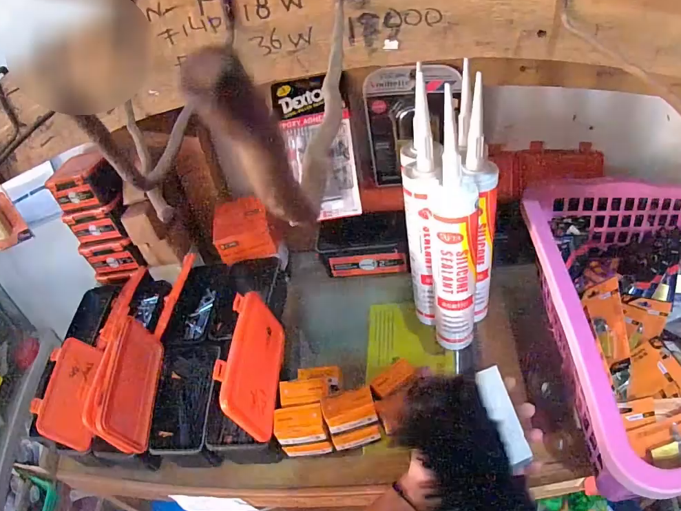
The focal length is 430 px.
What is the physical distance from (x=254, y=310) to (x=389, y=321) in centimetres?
36.1

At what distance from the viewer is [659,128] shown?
50.2 centimetres

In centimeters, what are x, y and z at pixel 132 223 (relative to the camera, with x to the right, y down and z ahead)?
(-31.5, -5.7, 58.2)

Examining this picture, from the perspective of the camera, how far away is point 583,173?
1.878 feet

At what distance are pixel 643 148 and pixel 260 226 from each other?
0.602 metres

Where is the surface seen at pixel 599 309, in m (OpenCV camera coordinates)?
(0.266, 0.051, 0.377)

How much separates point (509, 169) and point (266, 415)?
0.486m

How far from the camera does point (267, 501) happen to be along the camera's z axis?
1.419 ft

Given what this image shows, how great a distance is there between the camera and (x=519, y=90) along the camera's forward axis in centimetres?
53.8

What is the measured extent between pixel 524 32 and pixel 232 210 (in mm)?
486

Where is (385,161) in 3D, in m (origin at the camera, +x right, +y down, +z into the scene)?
(0.061, -0.134, 0.595)

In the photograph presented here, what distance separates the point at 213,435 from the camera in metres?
0.435

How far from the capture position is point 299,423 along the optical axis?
1.321 feet

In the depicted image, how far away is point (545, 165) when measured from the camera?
58.5cm

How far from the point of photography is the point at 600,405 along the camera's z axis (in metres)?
0.267

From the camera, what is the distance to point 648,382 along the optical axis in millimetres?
315
